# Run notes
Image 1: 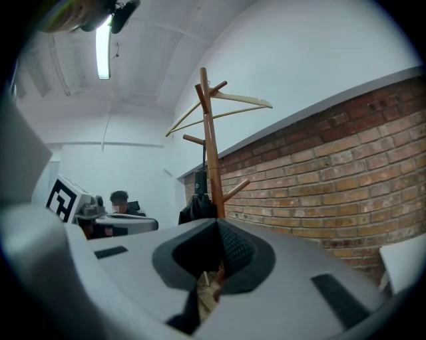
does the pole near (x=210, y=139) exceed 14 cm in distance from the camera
yes
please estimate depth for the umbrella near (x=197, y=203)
22.8 cm
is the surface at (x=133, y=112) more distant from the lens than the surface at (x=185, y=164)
yes
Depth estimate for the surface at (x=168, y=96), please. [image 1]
180.0 cm
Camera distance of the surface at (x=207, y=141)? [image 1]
29.4 cm
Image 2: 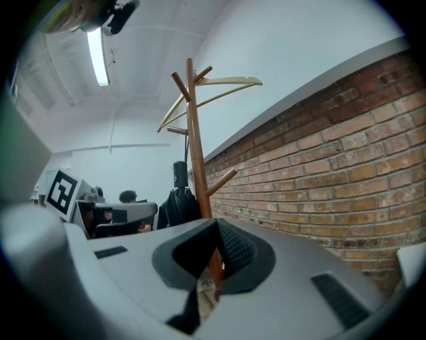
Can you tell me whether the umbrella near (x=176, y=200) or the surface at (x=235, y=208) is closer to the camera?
the umbrella near (x=176, y=200)
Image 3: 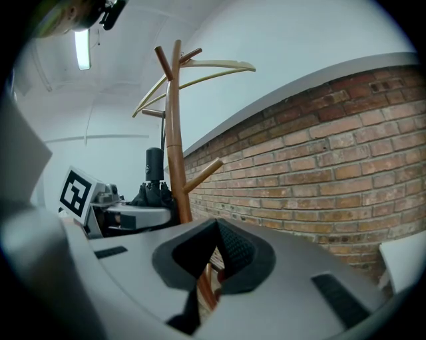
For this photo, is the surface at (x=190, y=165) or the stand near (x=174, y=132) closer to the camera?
the stand near (x=174, y=132)
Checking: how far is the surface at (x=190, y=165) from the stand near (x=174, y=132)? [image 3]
95.8 cm
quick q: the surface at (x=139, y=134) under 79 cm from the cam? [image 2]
no
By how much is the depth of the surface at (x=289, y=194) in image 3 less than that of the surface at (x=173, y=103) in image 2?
166.5 cm
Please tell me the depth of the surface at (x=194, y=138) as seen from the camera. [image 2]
25.3 cm
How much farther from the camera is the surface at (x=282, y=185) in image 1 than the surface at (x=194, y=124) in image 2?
24.8 cm
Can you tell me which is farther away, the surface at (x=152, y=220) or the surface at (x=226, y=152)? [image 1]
the surface at (x=226, y=152)
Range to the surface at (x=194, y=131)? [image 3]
73.0 cm
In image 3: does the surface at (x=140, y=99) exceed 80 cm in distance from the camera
yes
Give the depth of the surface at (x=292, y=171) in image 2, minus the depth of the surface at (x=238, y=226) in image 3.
33.3 cm
